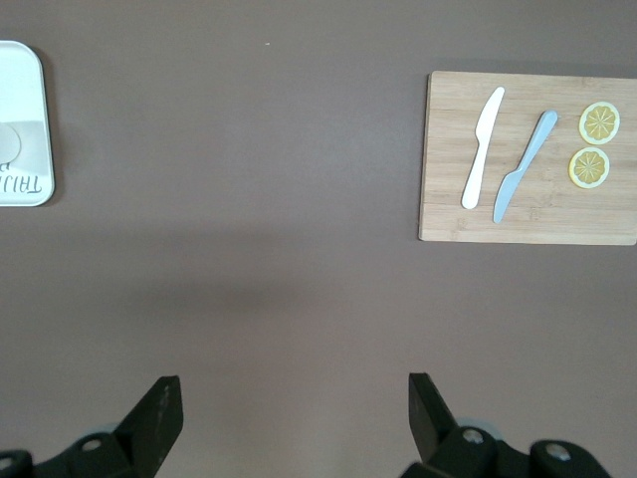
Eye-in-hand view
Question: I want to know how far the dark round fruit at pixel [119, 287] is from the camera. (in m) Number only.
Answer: Dark round fruit not visible

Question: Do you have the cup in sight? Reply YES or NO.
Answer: NO

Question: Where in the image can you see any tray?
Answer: [30, 111]

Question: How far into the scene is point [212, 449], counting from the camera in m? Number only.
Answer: 0.620

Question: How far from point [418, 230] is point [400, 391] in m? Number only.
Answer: 0.260

